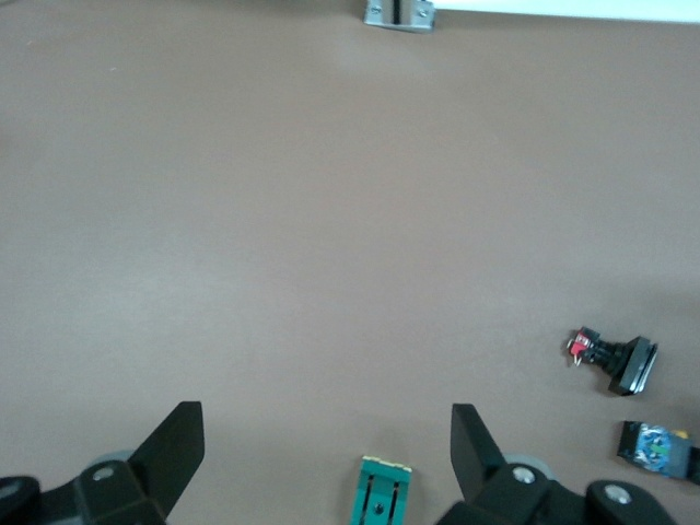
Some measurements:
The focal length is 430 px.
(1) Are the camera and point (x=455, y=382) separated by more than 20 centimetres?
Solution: yep
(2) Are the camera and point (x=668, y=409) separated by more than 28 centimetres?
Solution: yep
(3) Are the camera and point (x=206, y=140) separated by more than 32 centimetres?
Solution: yep
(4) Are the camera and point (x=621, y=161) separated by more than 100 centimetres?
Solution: nope
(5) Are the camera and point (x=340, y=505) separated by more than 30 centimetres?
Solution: yep
